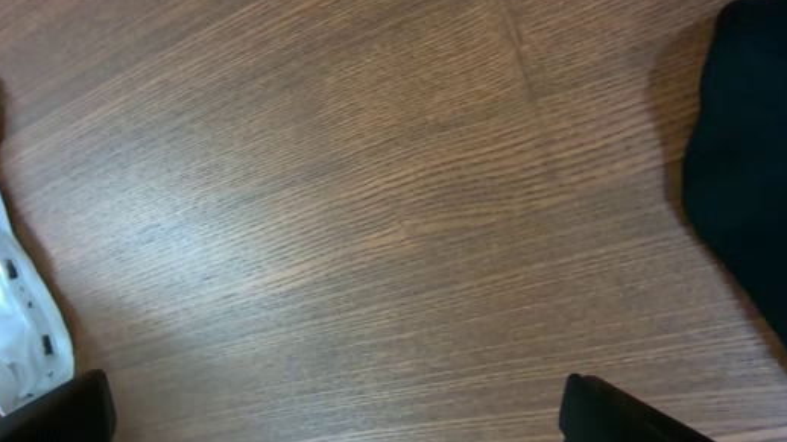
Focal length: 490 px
> Quick one: fingertip distance to the black garment near 763,149?
7.8 in
